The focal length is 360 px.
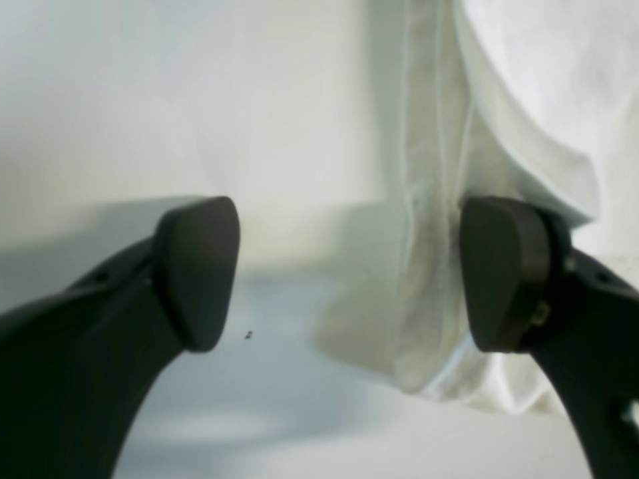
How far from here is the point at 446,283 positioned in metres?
0.115

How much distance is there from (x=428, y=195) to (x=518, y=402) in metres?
0.082

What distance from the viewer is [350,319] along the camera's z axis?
125 mm

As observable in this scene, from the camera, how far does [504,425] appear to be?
12.4 centimetres

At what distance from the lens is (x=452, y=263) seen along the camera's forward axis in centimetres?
11.2

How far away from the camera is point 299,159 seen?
0.121m

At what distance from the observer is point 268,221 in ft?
0.408

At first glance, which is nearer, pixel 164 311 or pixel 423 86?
pixel 164 311

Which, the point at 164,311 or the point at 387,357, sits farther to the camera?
the point at 387,357

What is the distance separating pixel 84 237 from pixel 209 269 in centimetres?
6.5

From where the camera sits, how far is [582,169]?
0.107m

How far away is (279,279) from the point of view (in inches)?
4.97

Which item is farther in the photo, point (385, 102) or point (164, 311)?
point (385, 102)

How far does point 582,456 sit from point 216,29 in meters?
0.196

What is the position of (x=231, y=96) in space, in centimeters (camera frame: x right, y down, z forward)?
(-2.8, -4.6, 12.1)

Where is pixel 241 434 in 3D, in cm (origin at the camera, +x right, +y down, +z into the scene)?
(-2.8, 7.1, 13.4)

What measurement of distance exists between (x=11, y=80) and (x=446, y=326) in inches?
6.47

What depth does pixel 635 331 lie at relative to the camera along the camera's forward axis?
2.11 inches

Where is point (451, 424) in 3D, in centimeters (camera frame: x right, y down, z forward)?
(4.8, 6.8, 12.6)

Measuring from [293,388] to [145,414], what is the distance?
0.178 feet
